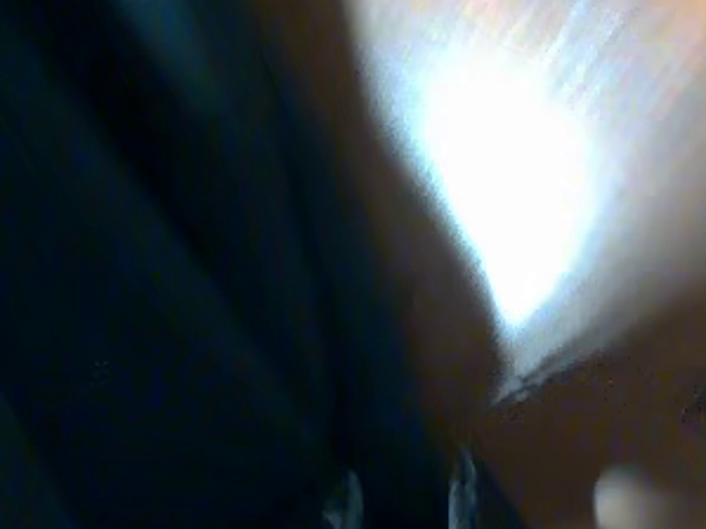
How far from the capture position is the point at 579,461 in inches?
3.49

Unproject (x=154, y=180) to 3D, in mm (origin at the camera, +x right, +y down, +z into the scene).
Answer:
(-26, -11, 101)

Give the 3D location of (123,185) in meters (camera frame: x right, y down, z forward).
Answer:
(-0.030, -0.010, 0.102)

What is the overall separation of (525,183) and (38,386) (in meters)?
0.07

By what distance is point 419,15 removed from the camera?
0.279ft

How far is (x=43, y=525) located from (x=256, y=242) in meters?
0.04

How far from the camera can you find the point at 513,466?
0.303 ft

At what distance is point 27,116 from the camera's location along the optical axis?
103 millimetres

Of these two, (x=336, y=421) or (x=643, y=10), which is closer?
(x=643, y=10)

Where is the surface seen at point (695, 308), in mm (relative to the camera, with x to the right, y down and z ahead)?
(36, 5, 79)

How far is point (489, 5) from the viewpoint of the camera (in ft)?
0.27

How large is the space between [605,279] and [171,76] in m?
0.06

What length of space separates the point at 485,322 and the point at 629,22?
3.7 centimetres

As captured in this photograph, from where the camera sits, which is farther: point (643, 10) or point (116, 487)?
point (116, 487)

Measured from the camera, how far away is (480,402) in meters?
0.09

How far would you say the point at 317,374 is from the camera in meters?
0.10

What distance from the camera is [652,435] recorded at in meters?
0.08

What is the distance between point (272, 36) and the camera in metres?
0.09

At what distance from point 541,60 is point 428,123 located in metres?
0.01
